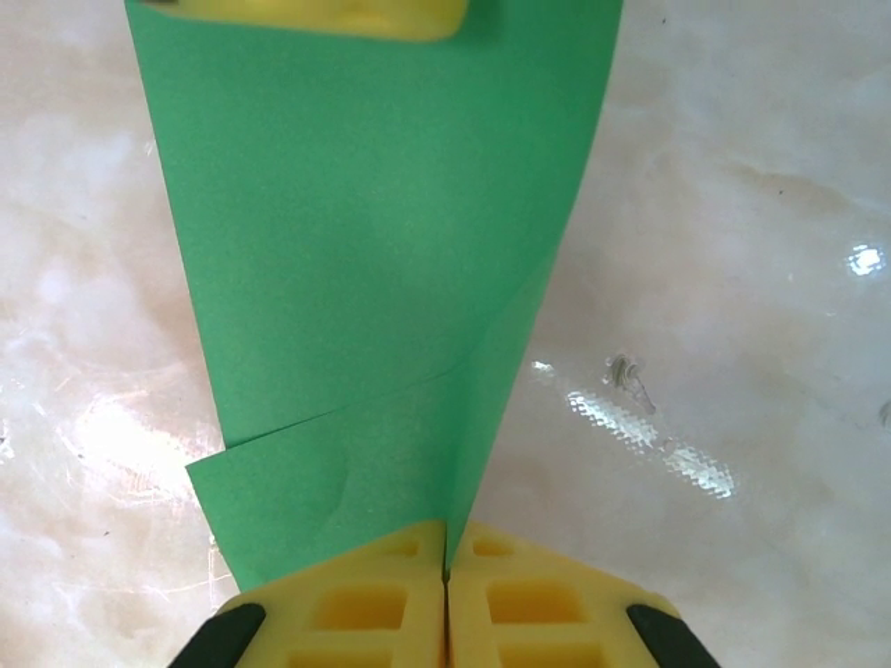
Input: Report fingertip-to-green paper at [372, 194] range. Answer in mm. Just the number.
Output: 62
